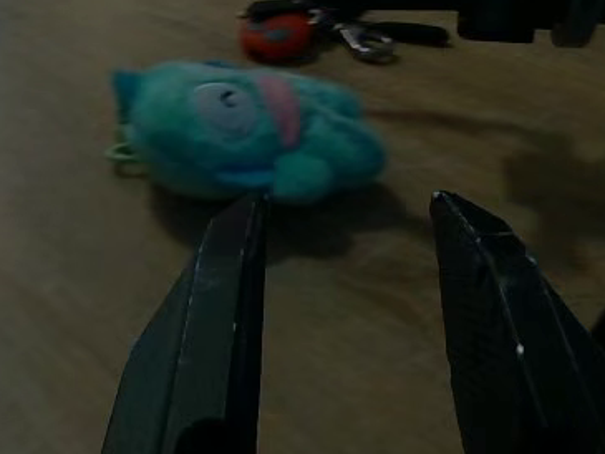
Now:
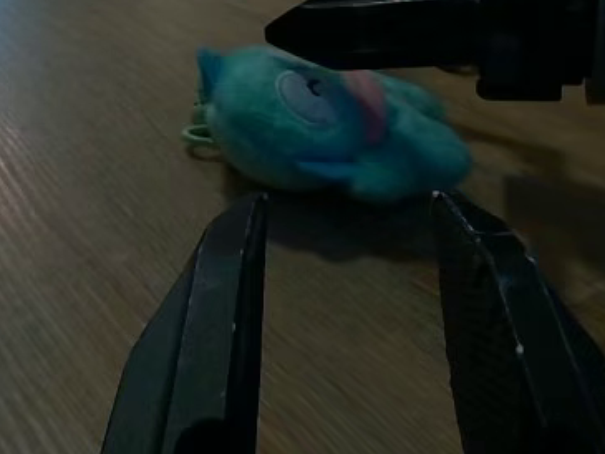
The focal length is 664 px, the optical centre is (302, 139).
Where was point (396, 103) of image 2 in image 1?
[310, 105]
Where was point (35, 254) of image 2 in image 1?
out of view
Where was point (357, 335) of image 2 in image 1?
[285, 336]
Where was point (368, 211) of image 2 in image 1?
[293, 212]
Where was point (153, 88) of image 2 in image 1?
[76, 109]
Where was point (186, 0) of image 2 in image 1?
[106, 14]
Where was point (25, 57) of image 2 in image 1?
out of view
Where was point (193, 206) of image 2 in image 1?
[120, 225]
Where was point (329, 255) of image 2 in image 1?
hidden
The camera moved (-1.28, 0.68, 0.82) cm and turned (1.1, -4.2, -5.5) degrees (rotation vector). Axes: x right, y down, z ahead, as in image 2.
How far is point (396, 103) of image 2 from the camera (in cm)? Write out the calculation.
In image 1: (310, 105)
Lens distortion: small
Corrected for the turn = (310, 105) rotated by (-1.1, 4.2, 5.5) degrees = (361, 121)
Shift in x = 361 - 396 = -35 px
Pixels from centre = 361 - 302 = 59 px
Depth = (focal length * move right - pixels from centre * move ahead) / shift = (664 * (-1.28) - 59 * 0.82) / (-35) = (-849.92 - 48.38) / (-35) = -898.3 / (-35) = 25.7 cm
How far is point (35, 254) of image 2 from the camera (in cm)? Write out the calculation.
In image 1: out of view, so can't triangulate
Depth: about 21.1 cm
